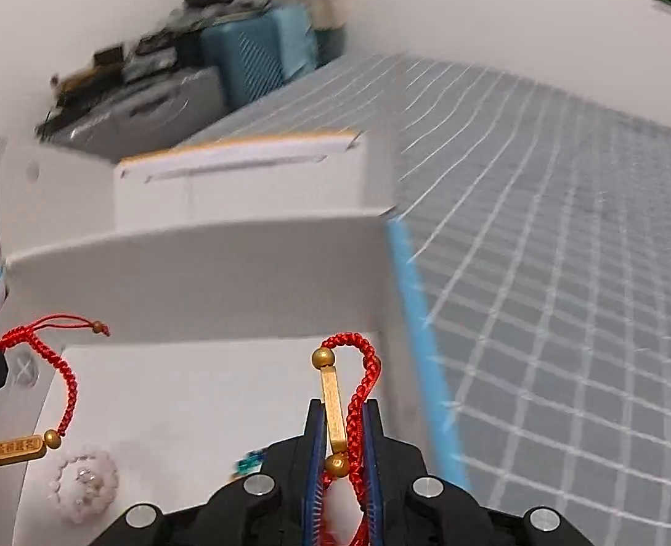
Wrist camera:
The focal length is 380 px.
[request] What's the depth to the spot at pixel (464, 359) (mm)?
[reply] 296mm
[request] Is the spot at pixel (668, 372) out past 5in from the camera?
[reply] yes
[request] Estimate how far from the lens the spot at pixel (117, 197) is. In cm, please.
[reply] 46.2cm
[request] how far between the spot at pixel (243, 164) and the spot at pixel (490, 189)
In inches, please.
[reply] 14.2in
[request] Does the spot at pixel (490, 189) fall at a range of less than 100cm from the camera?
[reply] yes
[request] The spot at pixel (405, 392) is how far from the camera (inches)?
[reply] 7.9in
